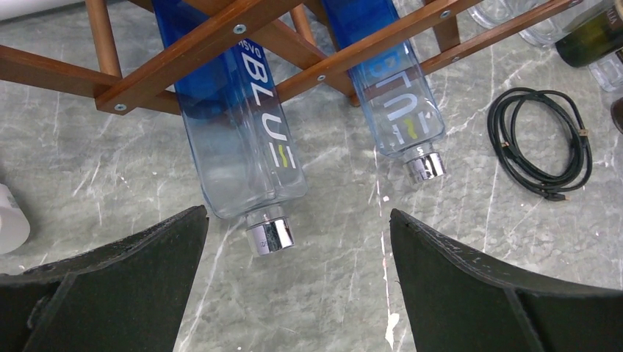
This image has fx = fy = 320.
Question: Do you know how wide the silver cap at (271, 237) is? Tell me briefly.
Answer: Somewhere near 29 mm.

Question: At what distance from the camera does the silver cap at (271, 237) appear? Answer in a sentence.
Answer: I'd say 227 mm.

